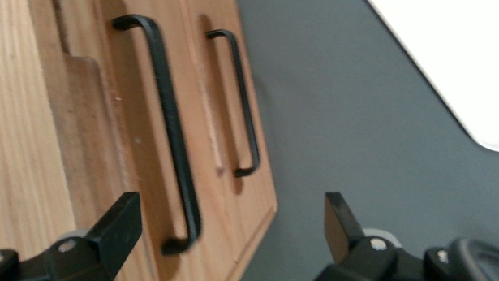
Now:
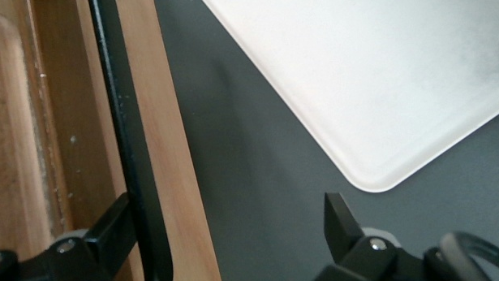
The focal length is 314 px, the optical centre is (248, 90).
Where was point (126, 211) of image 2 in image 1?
on the gripper
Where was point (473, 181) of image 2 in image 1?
out of view
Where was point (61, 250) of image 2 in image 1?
on the gripper
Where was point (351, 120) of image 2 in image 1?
[482, 86]
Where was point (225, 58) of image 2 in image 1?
[354, 17]
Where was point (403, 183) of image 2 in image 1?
out of view
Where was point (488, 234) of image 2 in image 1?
out of view
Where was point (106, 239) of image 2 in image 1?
on the gripper
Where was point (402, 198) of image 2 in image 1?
out of view
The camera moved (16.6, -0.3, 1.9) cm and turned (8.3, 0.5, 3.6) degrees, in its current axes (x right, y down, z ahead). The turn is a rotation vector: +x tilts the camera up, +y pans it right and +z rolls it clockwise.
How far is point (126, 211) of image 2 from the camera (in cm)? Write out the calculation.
Same point in image 1: it moves with the camera, so can't triangulate
Depth by eye ≈ 12.7 cm
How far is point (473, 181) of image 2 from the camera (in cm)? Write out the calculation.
Same point in image 1: out of view, so can't triangulate
Depth by eye ≈ 32.4 cm
